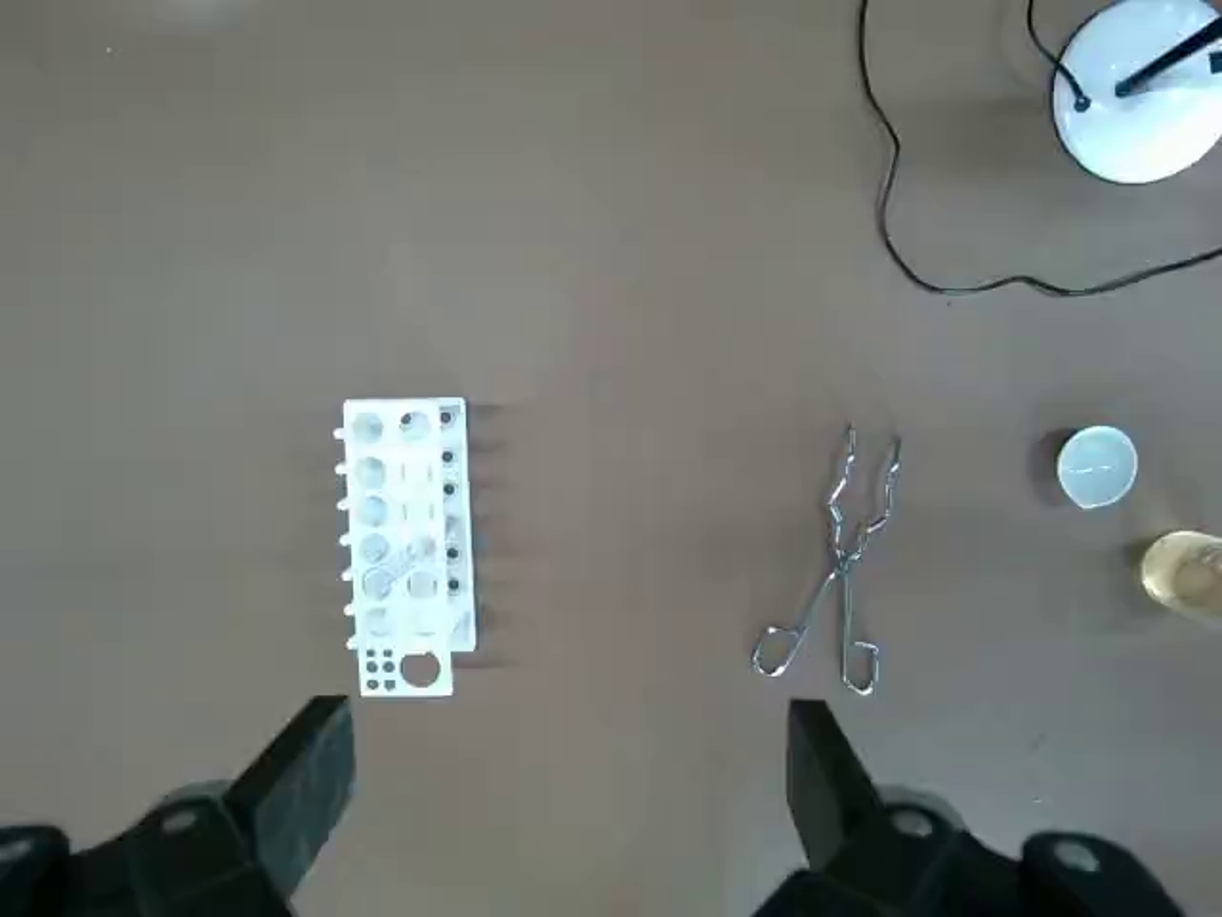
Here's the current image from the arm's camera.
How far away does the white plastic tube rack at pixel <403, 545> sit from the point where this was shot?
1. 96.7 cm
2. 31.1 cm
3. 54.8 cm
3
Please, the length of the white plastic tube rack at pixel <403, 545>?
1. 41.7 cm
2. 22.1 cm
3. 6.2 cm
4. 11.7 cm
2
